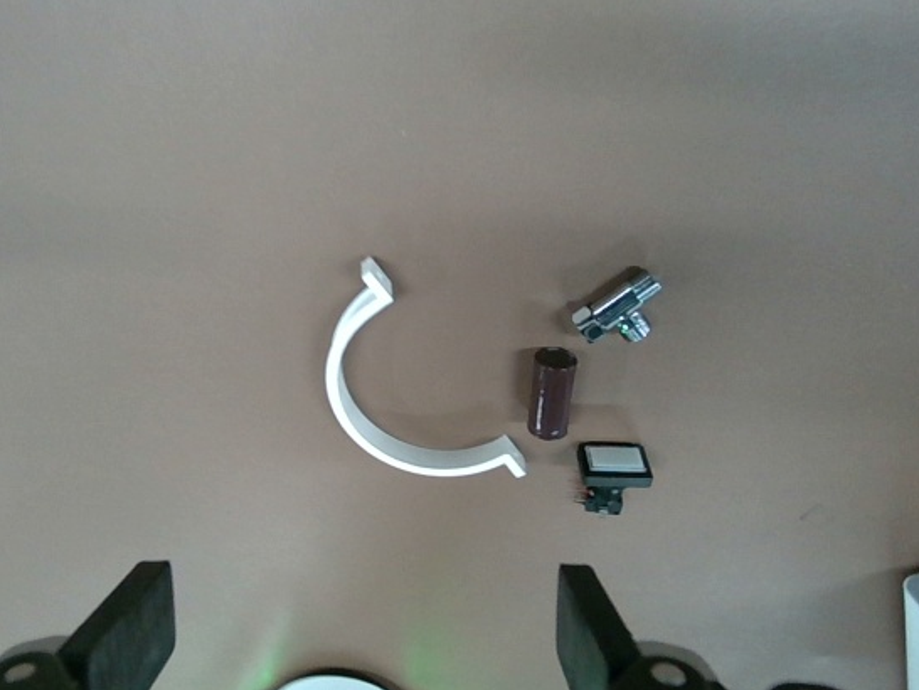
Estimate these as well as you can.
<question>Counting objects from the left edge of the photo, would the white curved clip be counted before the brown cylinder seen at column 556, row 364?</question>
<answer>Yes.</answer>
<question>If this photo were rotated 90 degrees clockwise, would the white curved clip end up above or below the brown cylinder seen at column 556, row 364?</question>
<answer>Above.</answer>
